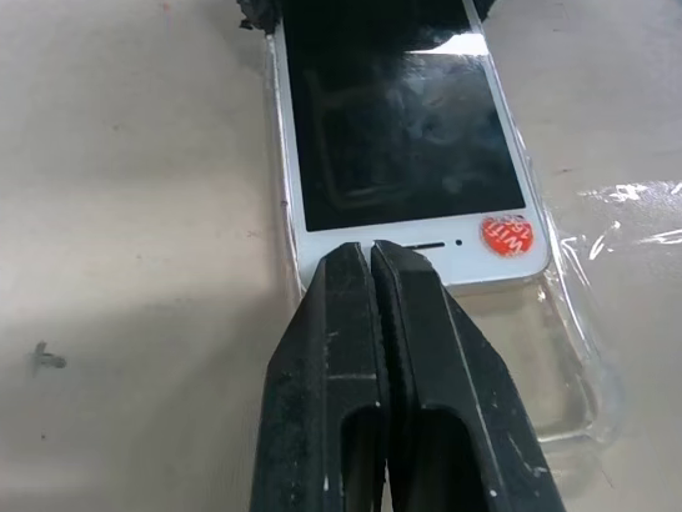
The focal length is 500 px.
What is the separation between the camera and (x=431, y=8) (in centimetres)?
12.6

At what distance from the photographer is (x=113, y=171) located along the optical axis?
11.7 cm

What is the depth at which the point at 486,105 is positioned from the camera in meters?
0.116

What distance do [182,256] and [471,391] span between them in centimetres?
7.0

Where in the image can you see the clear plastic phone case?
[571,370]

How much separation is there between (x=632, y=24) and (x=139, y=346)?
156 millimetres

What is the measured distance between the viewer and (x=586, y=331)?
0.101 meters

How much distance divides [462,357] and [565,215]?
0.063 metres

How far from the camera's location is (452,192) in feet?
0.355

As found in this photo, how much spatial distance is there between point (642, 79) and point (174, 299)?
131 millimetres

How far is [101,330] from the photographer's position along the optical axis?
0.325ft

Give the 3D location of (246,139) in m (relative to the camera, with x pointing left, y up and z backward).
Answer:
(0.024, 0.029, -0.122)

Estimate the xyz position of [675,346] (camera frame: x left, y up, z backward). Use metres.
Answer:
(-0.066, -0.018, -0.100)

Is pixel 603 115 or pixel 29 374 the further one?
pixel 603 115

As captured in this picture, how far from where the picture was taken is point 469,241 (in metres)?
0.104

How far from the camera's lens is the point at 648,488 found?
88 mm

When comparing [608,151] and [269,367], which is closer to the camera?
[269,367]

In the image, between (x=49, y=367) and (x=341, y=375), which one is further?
(x=49, y=367)
